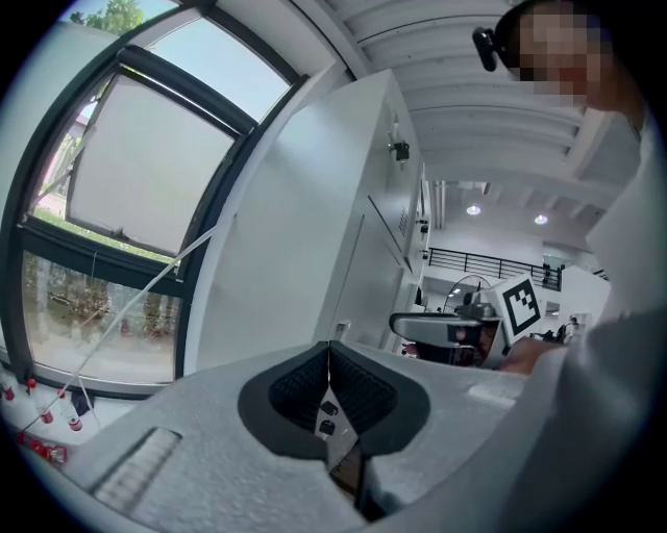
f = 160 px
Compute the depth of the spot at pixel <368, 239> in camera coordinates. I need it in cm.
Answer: 23.2
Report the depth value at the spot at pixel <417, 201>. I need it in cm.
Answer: 46.2
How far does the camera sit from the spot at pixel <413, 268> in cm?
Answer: 59.4
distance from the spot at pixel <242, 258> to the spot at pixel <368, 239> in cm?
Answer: 26.6
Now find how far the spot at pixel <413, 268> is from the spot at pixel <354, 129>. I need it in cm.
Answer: 53.2
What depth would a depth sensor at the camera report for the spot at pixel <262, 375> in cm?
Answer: 6.2
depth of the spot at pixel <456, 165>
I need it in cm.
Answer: 117.5
